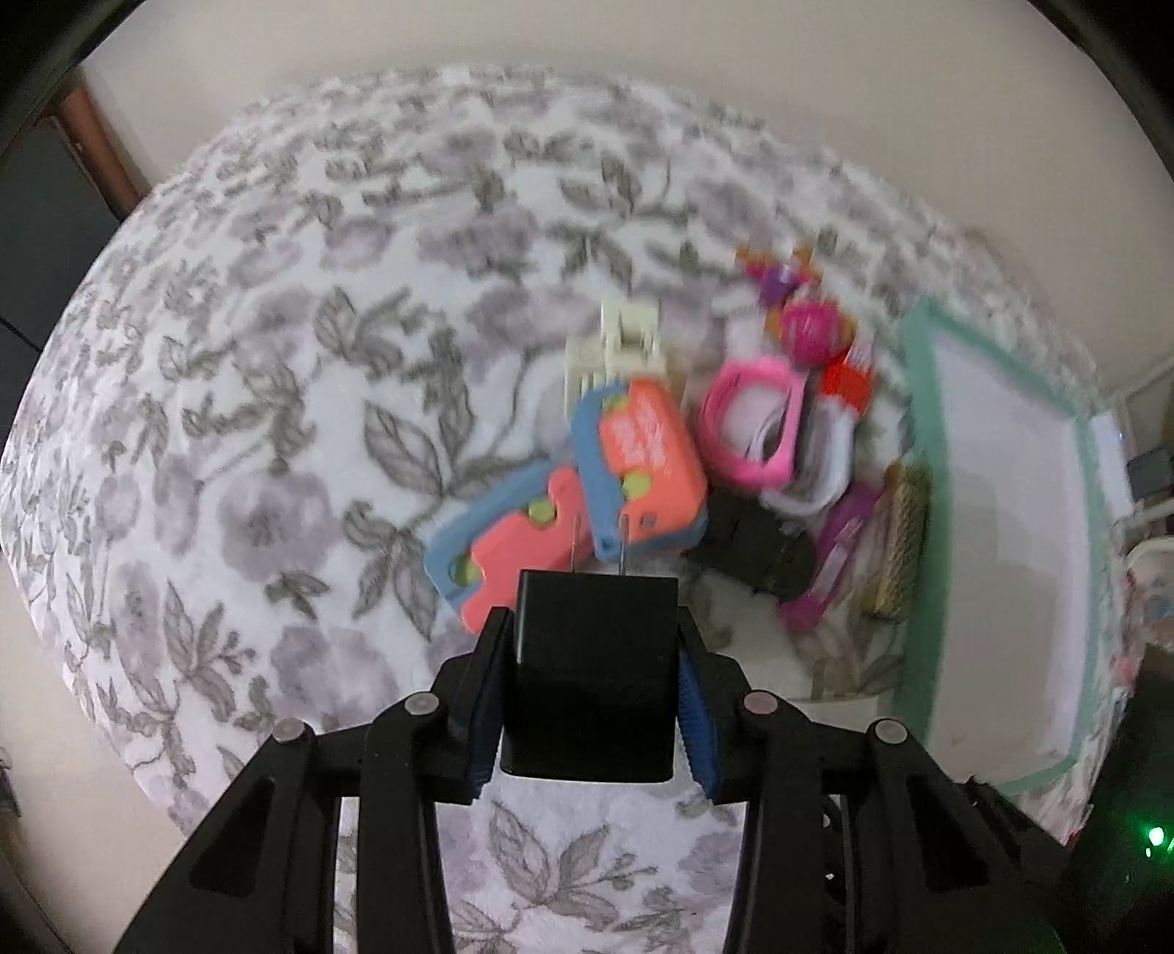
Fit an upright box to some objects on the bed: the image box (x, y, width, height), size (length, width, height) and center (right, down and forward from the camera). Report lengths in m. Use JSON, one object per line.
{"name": "gold cylindrical object", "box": [861, 462, 70, 160], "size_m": [0.082, 0.031, 0.016], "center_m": [0.156, 0.029, 0.187]}
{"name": "pink toy figure", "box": [765, 299, 88, 69], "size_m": [0.042, 0.032, 0.035], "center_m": [0.114, -0.071, 0.203]}

